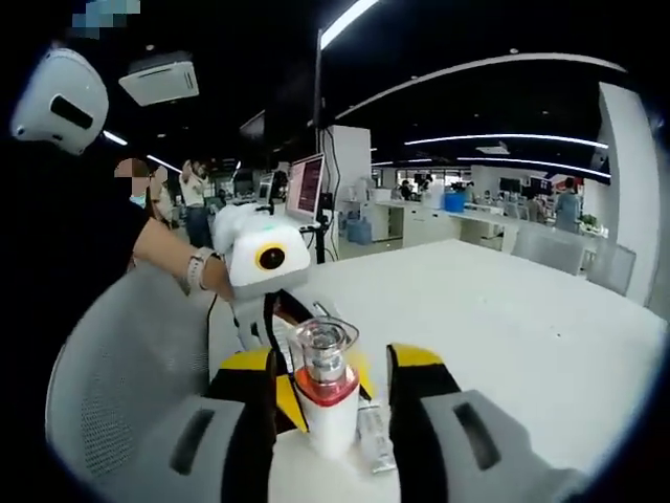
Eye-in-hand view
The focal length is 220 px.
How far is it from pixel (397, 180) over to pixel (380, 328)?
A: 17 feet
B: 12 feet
A
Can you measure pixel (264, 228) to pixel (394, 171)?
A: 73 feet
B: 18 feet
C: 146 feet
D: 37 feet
B
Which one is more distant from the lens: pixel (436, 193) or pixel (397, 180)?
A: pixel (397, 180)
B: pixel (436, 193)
A
